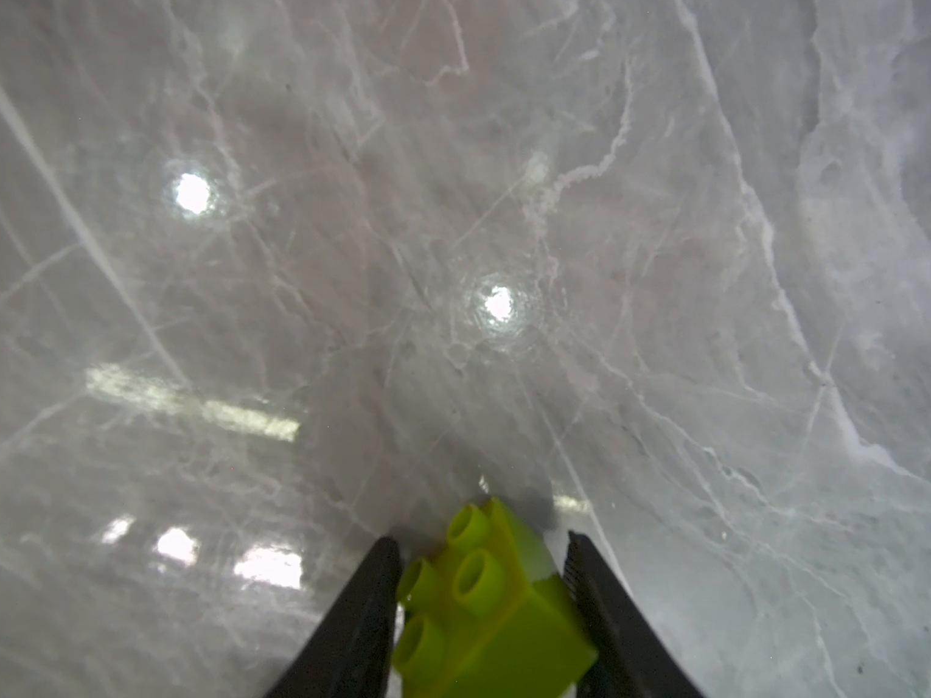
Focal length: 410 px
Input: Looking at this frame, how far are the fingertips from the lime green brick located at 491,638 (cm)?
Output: 2.2 cm
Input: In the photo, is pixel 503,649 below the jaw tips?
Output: yes
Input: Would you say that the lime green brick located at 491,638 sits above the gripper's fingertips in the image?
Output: no
